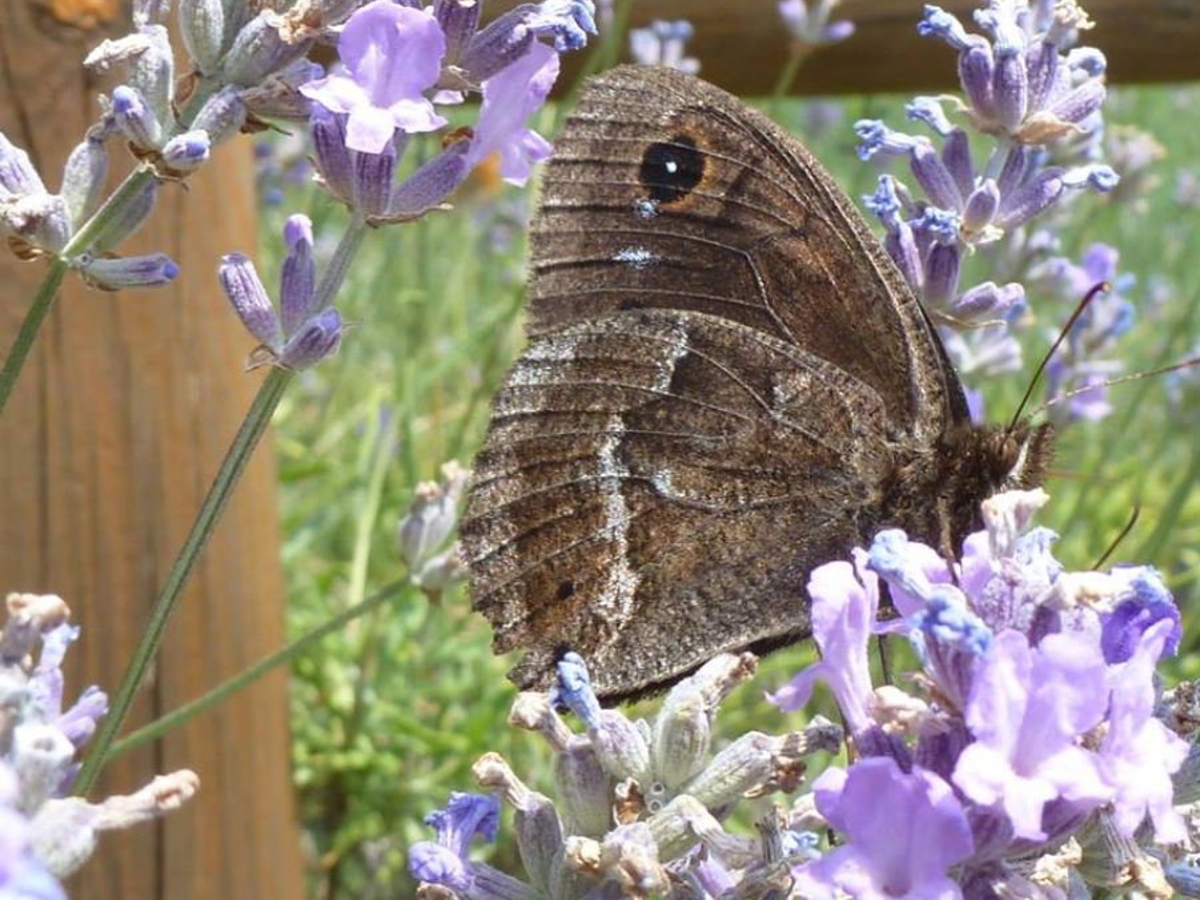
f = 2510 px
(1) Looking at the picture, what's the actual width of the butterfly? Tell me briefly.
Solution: Close to 1.4 in.
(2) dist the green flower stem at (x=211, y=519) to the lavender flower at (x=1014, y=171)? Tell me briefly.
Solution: That's roughly 2.4 in.
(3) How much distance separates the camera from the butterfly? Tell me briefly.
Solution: Somewhere near 6.8 in.
